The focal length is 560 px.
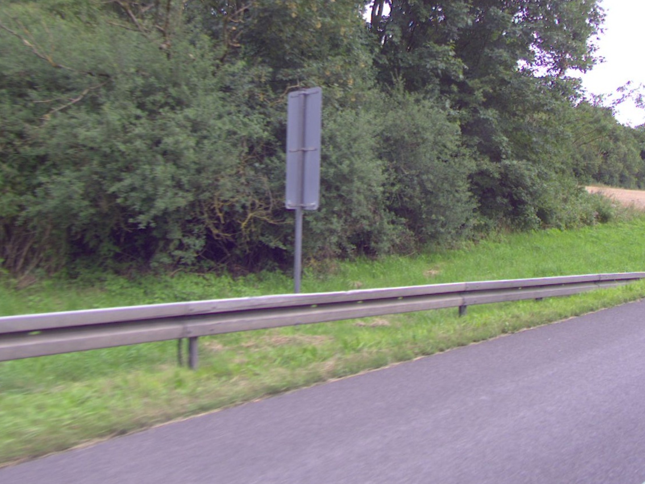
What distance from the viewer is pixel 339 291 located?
9.40 metres

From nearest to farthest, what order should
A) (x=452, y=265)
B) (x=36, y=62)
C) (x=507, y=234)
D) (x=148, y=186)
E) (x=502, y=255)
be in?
(x=148, y=186) → (x=36, y=62) → (x=452, y=265) → (x=502, y=255) → (x=507, y=234)

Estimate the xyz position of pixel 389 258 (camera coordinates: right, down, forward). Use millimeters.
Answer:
(1490, 340, 12577)

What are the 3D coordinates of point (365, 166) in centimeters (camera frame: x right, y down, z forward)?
(88, -147, 1138)

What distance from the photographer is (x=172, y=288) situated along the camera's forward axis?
879 cm

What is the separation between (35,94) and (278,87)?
464 centimetres

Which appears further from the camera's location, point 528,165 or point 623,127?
point 623,127

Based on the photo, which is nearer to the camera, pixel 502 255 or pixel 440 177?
pixel 440 177

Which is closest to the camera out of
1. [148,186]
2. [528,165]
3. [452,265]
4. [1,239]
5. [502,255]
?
[148,186]

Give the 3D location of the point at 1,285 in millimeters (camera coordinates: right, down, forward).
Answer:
(-4502, 591, 7898)

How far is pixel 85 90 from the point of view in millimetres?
7887

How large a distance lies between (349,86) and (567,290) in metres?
6.07

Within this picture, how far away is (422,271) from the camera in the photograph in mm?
11538

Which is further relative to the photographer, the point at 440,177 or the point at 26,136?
the point at 440,177

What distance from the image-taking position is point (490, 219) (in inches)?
639

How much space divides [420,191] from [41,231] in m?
8.14

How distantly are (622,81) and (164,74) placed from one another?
25976 millimetres

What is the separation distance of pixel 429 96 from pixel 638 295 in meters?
7.68

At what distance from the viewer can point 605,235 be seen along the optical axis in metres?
18.0

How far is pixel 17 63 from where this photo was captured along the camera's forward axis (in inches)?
324

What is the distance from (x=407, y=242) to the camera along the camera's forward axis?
13122 millimetres

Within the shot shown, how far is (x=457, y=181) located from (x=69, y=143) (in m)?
10.6

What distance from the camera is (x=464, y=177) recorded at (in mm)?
15623
